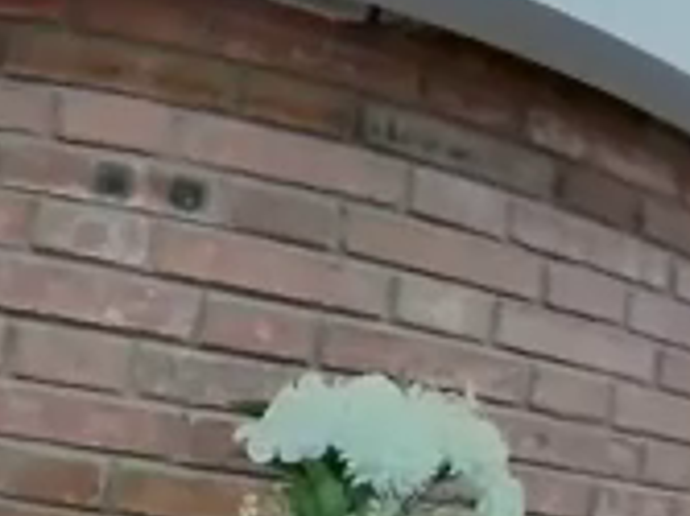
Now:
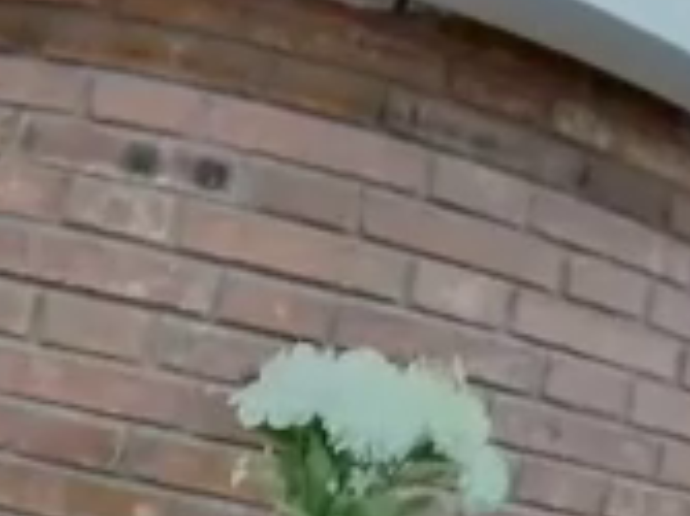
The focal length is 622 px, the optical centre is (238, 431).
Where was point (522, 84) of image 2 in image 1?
[495, 94]
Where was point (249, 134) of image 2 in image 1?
[225, 151]
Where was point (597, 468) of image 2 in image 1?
[583, 473]
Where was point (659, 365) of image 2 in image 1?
[637, 367]
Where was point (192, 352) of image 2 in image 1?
[175, 380]
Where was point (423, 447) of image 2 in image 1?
[440, 476]
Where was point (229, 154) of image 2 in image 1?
[204, 173]
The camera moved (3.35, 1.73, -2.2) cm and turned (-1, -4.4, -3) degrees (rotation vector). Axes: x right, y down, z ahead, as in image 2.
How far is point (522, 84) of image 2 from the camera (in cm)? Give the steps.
Match in image 1: (495, 94)
Lens distortion: too large to triangulate
Depth ≈ 60.0 cm
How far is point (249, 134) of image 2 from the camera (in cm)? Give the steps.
Match in image 1: (225, 151)
Lens distortion: too large to triangulate
Depth ≈ 59.4 cm
